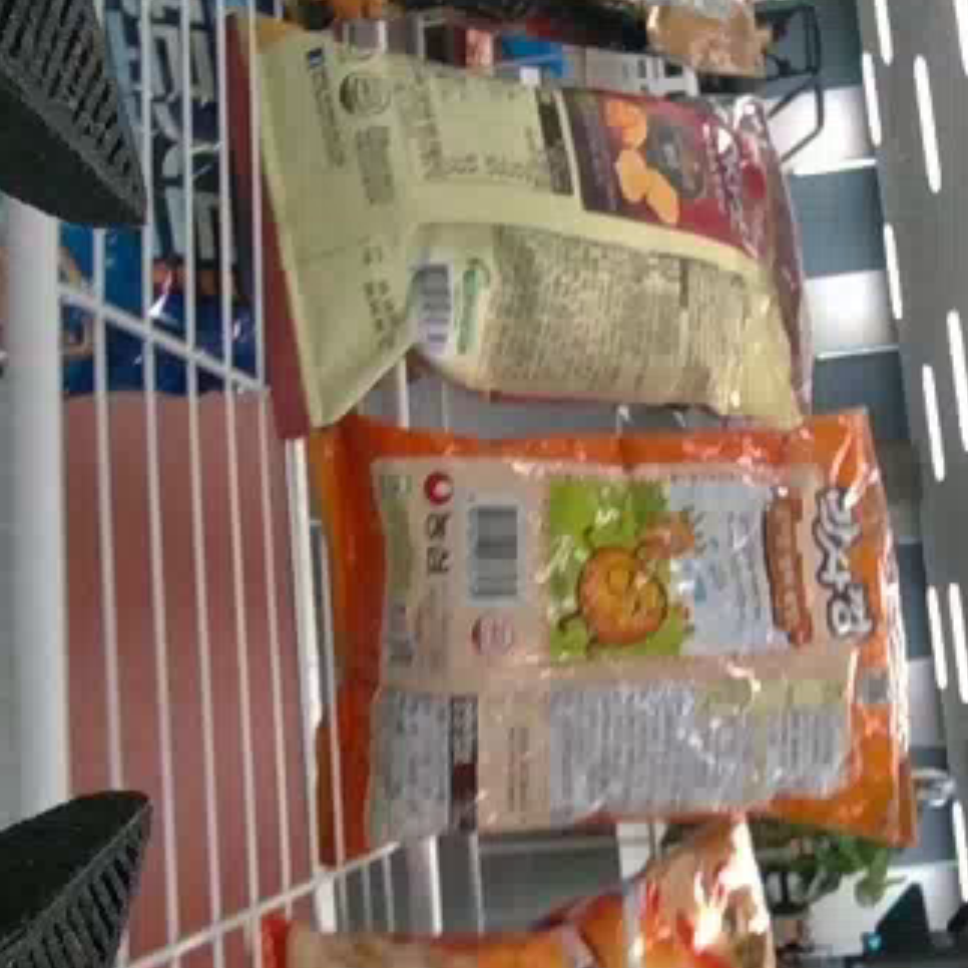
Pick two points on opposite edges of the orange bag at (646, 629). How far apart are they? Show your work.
Real span ≈ 21.1 cm
Opposite edges: (339, 638), (901, 623)
Span in pixels = √((901 − 339)² + (638 − 623)²) = 562 px
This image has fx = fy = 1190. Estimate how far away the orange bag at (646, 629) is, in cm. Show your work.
Distance = focal length × real span / span in pixels = 1190 × 21.1 / 562 = 44.7 cm
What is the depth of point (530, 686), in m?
0.41
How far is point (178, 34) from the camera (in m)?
0.45
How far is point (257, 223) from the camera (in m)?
0.41
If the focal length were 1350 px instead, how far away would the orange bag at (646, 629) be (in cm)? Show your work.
Distance = focal length × real span / span in pixels = 1350 × 21.1 / 562 = 50.7 cm
